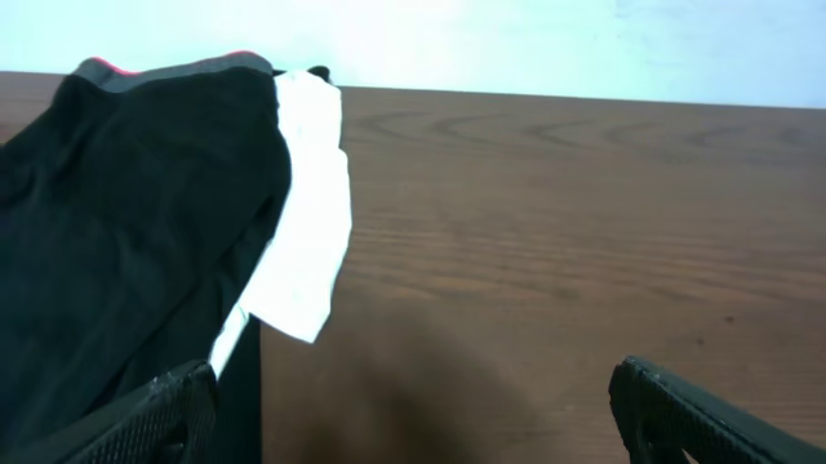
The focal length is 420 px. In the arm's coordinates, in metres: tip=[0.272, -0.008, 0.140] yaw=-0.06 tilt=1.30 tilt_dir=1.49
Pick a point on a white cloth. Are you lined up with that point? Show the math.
White cloth: at (288, 290)
Going straight down, the gripper lands: below the image
Offset right in the image ≈ -0.078 m
Offset up in the image ≈ 0.141 m
Image right, in the arm's axes = (cos(yaw), sin(yaw)) = (cos(-0.06), sin(-0.06)) = (0.998, -0.060)
Image up, in the arm's axes = (-sin(yaw), cos(yaw)) = (0.060, 0.998)
Move = offset right * image right + offset up * image up = -0.078 * (0.998, -0.060) + 0.141 * (0.060, 0.998) = (-0.069, 0.145) m
New position = tip + move = (0.272, -0.008) + (-0.069, 0.145) = (0.203, 0.137) m
Length of the move = sqrt((-0.069)^2 + 0.145^2) = 0.161 m
Lined up (within 0.02 m)? 0.161 >= 0.02, so no
